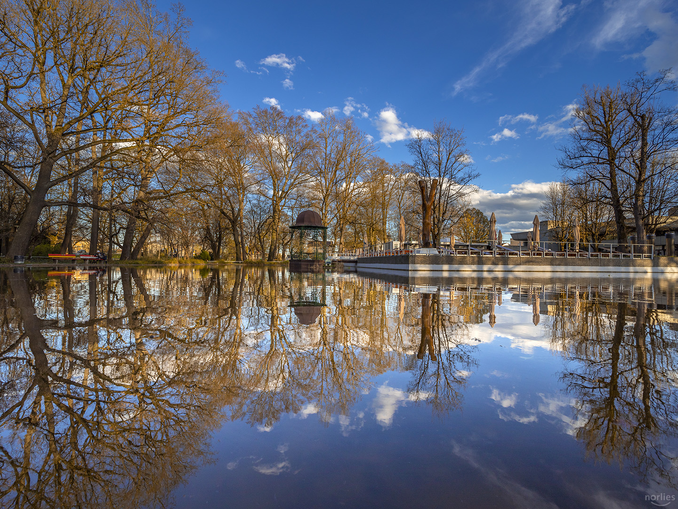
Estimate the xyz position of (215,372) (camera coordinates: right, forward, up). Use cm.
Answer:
(-93, 276, -89)

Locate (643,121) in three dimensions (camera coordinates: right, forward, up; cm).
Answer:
(2083, 2465, 911)

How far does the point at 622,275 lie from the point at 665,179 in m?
13.6

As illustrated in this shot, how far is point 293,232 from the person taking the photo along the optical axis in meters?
28.8

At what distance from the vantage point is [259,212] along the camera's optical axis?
49.3 metres

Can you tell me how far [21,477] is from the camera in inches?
57.3

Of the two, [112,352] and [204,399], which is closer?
[204,399]

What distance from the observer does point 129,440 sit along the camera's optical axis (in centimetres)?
176

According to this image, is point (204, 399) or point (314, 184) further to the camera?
point (314, 184)

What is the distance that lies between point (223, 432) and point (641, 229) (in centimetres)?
3133

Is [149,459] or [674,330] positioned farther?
[674,330]

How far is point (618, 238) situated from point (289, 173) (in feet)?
89.4

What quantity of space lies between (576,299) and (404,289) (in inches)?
163

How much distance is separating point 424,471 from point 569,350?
2.80 metres

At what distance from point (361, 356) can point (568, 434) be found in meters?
1.77

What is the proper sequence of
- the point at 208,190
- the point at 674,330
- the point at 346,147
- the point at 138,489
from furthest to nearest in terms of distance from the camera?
the point at 346,147 → the point at 208,190 → the point at 674,330 → the point at 138,489

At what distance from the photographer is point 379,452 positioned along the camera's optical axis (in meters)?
1.69

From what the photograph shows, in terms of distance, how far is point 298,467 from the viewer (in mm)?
1553

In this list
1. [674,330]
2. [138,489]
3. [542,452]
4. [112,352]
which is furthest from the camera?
[674,330]

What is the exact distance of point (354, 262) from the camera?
3670cm

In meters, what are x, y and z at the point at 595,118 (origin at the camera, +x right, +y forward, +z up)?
(18.25, 25.68, 9.68)

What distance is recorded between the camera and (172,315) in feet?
17.2

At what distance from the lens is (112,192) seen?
51.2 feet
